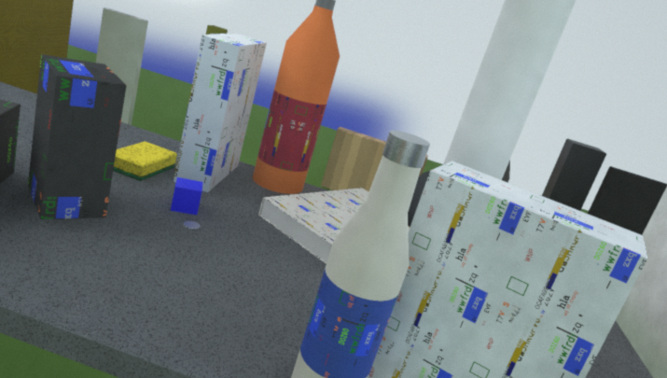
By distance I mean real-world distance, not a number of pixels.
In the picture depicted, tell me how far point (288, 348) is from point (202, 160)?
0.36 m

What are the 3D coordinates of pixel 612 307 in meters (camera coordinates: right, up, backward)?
(0.187, -0.079, -0.350)

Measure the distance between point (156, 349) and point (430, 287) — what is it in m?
0.23

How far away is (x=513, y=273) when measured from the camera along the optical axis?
1.237ft

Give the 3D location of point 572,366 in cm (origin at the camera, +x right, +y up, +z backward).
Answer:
(16.8, -12.5, -36.9)

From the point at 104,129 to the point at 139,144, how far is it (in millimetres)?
241

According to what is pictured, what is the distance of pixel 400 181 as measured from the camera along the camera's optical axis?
0.36m

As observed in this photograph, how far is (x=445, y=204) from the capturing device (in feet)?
1.29

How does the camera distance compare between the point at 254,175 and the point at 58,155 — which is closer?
the point at 58,155

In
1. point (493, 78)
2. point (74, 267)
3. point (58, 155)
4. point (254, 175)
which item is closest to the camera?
point (493, 78)

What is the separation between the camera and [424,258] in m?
0.41

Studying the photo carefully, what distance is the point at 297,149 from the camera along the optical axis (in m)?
0.83

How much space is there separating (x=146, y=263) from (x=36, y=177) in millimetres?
173

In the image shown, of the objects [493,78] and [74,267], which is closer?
[493,78]

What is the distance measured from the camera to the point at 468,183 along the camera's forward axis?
0.39 meters

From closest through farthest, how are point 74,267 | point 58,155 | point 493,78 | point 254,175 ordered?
point 493,78, point 74,267, point 58,155, point 254,175

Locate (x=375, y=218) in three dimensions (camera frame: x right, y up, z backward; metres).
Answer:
(0.030, -0.021, -0.371)

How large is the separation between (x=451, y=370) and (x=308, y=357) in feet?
0.37

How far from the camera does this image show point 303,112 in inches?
31.81

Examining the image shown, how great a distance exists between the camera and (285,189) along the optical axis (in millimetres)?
852

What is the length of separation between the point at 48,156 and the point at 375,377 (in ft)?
1.32

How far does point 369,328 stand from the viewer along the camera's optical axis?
387 millimetres
